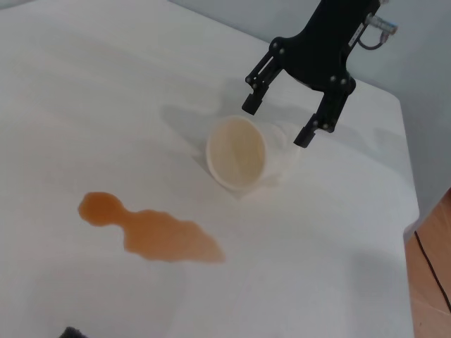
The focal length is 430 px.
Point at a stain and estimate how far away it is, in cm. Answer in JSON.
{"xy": [156, 235], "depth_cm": 34.7}
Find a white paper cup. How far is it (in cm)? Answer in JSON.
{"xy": [249, 153], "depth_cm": 44.5}
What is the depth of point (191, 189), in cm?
40.7
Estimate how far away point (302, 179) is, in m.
0.484
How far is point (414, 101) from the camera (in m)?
0.819
